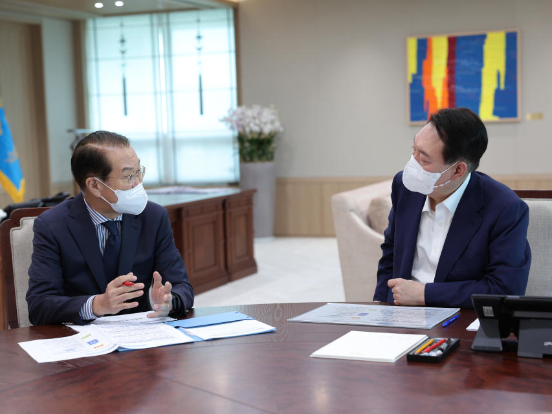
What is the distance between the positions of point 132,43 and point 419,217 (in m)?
7.65

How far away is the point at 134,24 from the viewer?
9.10 m

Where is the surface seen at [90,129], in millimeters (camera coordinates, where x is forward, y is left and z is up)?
(9496, 2609, 1096)

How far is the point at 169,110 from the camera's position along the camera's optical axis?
361 inches

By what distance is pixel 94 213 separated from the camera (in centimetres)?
218

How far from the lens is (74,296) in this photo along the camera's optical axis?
210cm

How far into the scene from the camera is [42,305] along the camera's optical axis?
1.97 meters

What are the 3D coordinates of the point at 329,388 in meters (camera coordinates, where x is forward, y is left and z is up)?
(1.31, -0.10, -0.35)

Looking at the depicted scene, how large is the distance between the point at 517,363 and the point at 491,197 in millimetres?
767

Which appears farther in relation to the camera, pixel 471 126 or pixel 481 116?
pixel 481 116

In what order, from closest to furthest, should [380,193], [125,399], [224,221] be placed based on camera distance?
[125,399]
[380,193]
[224,221]

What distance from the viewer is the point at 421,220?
2.27 meters

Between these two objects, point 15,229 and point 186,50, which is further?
point 186,50

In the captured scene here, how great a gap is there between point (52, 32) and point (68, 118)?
45.8 inches

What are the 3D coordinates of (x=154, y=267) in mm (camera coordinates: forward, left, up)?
(2230, 399, -200)

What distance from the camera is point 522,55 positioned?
7.91 metres

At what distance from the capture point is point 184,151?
9.17m

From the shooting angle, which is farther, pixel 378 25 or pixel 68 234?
pixel 378 25

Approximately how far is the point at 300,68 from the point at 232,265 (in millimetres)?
3559

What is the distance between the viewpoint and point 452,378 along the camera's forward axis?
4.39ft

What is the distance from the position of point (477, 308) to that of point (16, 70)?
8572mm

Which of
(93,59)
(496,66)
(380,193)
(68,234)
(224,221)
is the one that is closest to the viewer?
(68,234)

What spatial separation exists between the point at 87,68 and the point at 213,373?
8742mm
